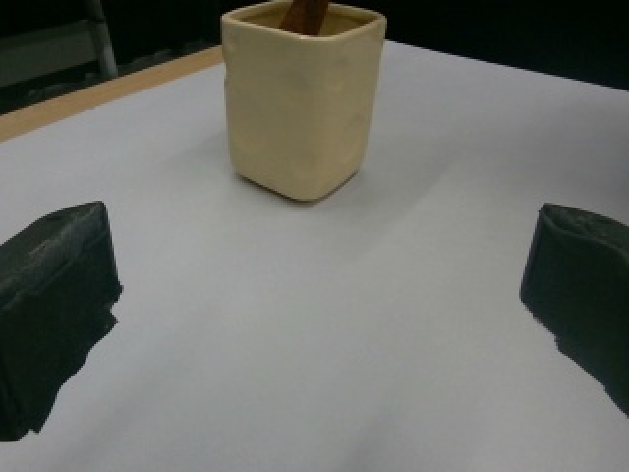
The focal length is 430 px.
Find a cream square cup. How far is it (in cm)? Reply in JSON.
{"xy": [301, 79], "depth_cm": 23.7}
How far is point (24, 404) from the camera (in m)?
0.06
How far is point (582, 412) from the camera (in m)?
0.19
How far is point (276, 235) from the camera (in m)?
0.27
